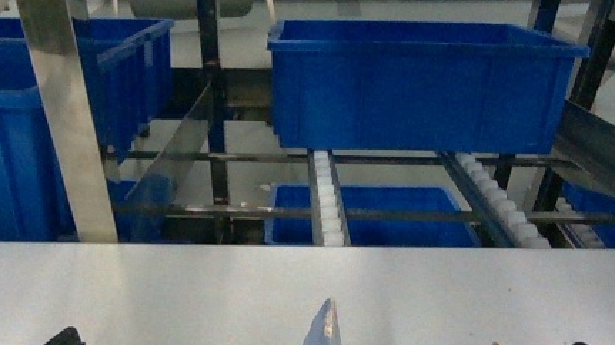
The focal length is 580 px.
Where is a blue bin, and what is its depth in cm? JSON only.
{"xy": [480, 100], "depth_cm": 88.5}
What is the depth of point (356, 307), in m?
0.47
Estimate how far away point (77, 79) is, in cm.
43.9
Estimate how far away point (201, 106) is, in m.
1.04
